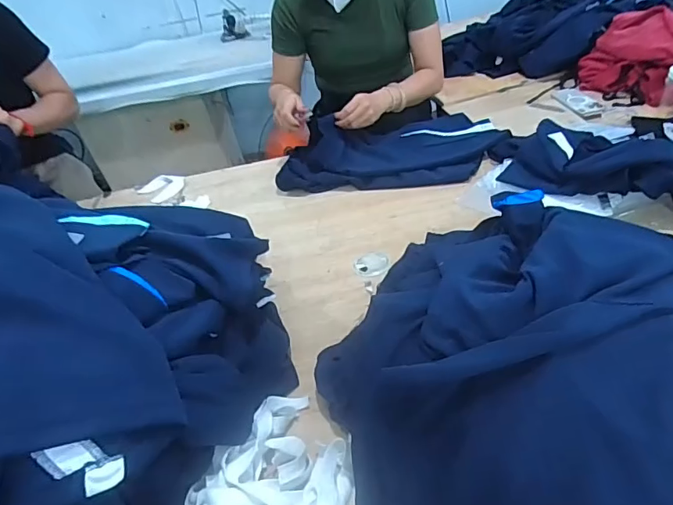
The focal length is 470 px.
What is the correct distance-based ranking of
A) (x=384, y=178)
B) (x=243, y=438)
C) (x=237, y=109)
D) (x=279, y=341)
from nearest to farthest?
(x=243, y=438), (x=279, y=341), (x=384, y=178), (x=237, y=109)

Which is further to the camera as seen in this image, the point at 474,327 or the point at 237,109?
the point at 237,109

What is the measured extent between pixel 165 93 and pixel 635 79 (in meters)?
1.671

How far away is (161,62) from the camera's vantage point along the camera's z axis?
239.1 cm

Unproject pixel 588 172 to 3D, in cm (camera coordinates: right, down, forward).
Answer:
(42.2, -13.4, 75.7)

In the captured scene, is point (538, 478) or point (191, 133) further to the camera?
point (191, 133)

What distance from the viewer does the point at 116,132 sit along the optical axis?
2.012 meters

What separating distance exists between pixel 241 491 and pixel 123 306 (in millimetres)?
239

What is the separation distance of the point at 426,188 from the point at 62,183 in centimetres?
97.4

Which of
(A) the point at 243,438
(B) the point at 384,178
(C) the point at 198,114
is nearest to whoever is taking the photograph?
(A) the point at 243,438

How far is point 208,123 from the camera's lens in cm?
209.2

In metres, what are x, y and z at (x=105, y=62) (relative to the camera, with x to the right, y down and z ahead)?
(-1.086, -0.900, 2.359)

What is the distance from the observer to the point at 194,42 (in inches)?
90.82

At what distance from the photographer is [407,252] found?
652 millimetres

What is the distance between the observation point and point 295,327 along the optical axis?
754 mm

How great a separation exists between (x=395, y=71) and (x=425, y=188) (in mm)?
428

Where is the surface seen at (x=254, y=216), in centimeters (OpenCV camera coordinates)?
(-16.9, -7.6, 100.9)

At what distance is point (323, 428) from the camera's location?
60.7cm

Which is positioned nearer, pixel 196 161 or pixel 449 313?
pixel 449 313

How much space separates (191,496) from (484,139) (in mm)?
846

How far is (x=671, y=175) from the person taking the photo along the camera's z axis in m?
0.699

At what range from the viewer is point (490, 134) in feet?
3.357

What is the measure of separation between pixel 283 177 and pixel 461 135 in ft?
1.373
